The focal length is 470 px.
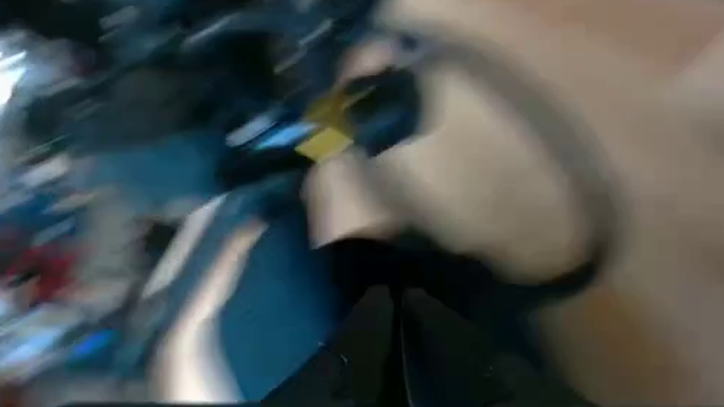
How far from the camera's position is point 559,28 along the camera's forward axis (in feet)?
1.089

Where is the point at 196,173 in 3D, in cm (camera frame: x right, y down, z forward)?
(-6.5, -1.2, 18.3)

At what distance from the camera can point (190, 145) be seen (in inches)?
7.15

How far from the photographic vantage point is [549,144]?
0.302 metres

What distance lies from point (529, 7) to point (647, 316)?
0.815 ft

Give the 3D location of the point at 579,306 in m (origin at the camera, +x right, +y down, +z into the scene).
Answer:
(0.116, 0.055, 0.248)

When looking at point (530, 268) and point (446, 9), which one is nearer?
point (530, 268)

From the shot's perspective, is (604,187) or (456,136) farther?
(456,136)

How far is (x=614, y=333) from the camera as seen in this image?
0.229 metres

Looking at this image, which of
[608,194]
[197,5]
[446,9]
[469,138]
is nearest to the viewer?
[197,5]

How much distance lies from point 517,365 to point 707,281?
0.631 ft

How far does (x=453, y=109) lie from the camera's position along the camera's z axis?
39.4cm

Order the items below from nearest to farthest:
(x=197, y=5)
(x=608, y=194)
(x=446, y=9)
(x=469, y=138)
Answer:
(x=197, y=5), (x=608, y=194), (x=469, y=138), (x=446, y=9)

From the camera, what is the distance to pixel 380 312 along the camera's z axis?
0.285 ft

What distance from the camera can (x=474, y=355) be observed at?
69 millimetres

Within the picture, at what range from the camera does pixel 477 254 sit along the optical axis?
1.043ft

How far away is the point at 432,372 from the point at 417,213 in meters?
0.309

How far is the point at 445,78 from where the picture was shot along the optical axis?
0.419 metres

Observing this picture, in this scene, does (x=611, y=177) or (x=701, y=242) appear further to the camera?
(x=611, y=177)

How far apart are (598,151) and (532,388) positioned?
0.248m

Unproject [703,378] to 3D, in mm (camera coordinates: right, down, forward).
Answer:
(144, 74, 195)

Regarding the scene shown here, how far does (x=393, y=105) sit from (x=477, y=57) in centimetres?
22.5

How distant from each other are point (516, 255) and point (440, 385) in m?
0.236
